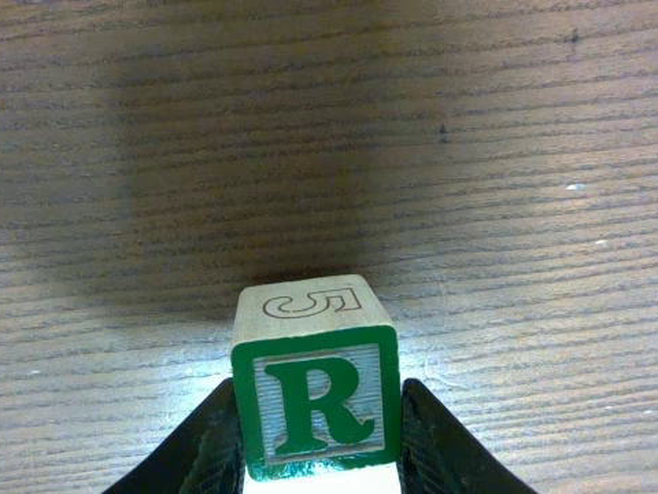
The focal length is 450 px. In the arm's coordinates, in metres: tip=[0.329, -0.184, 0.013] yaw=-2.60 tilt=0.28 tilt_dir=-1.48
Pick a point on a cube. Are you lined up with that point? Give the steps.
Cube: at (314, 356)
Where the gripper would land: (311, 405)
Offset right in the picture ≈ -0.001 m
Offset up in the picture ≈ 0.017 m
Picture right, in the arm's axes = (cos(yaw), sin(yaw)) = (cos(-2.60), sin(-2.60)) = (-0.857, -0.516)
Picture up, in the arm's axes = (-sin(yaw), cos(yaw)) = (0.516, -0.857)
Move = offset right · picture right + offset up · picture up = -0.001 · (-0.857, -0.516) + 0.017 · (0.516, -0.857) = (0.010, -0.014) m
Target = tip + move = (0.329, -0.184) + (0.010, -0.014) = (0.339, -0.198) m
Distance to move = √(0.010² + (-0.014)²) = 0.017 m
Lined up (within 0.02 m)? 0.017 < 0.02, so yes
